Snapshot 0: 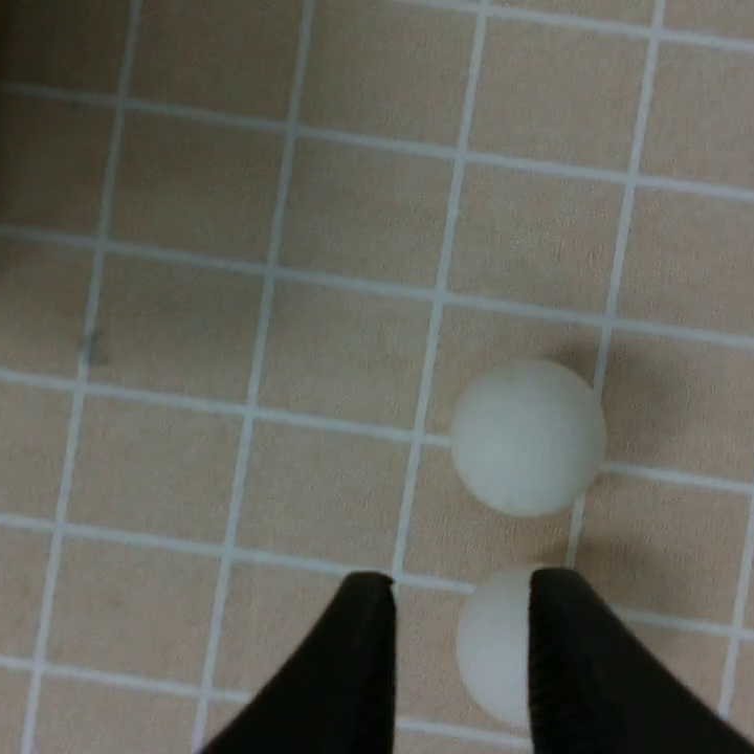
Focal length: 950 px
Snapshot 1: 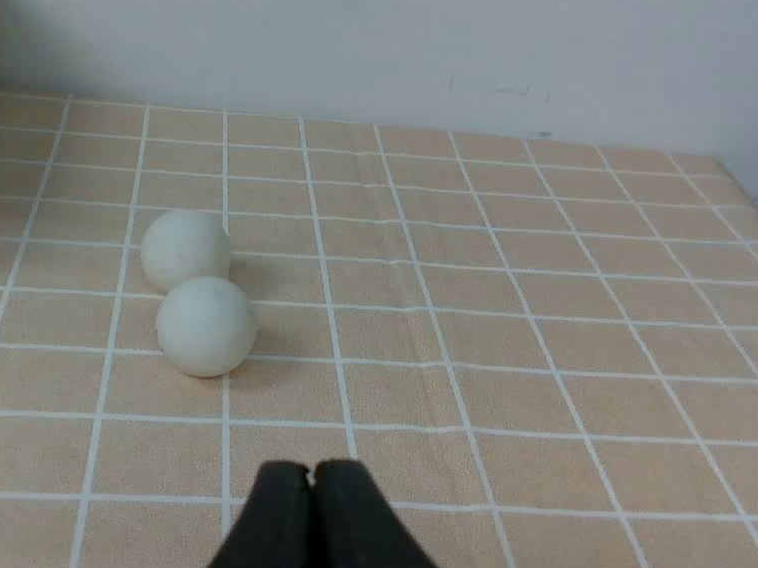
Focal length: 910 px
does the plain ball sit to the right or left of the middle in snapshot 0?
right
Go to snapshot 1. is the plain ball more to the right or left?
left
